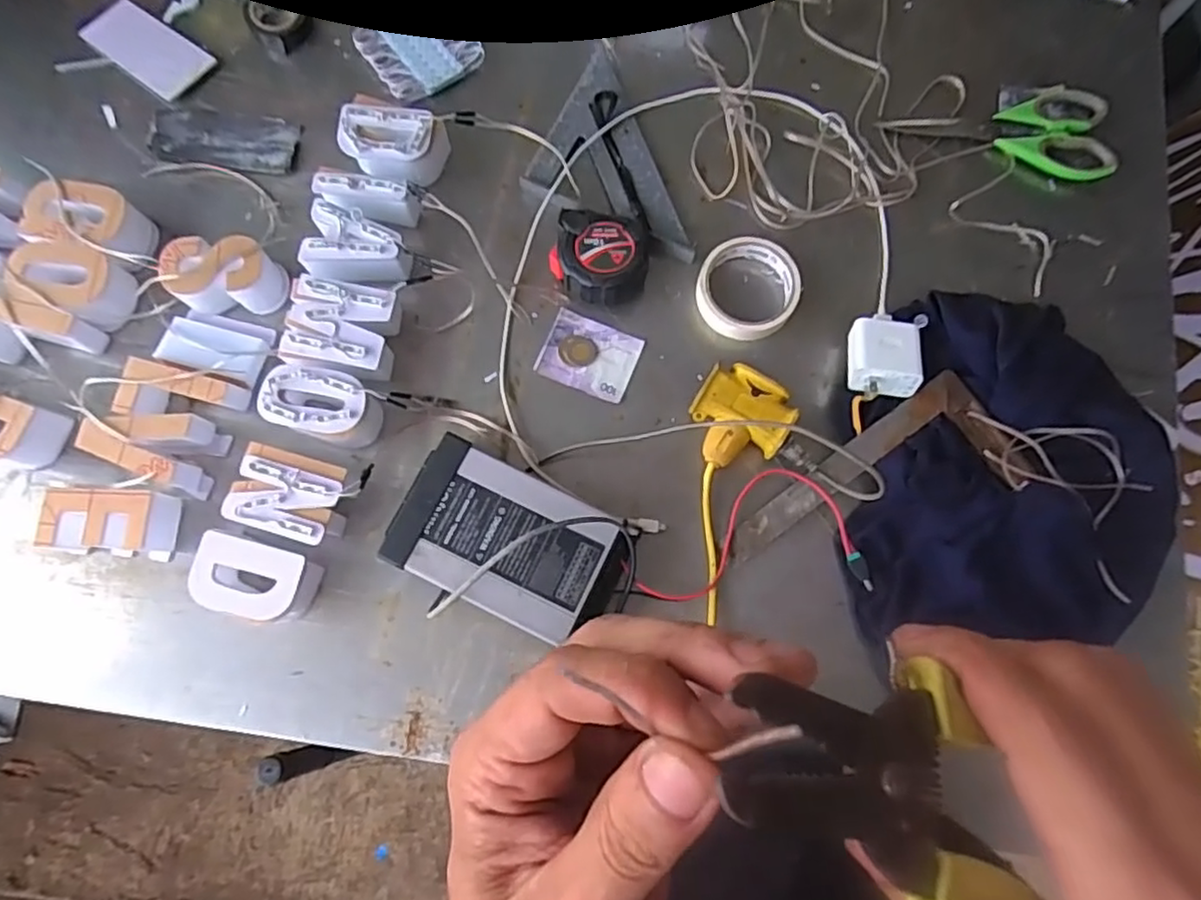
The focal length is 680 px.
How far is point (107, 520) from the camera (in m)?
0.519
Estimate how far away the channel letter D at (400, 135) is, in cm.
62.3
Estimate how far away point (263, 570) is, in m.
0.510
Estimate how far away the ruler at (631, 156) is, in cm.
63.9
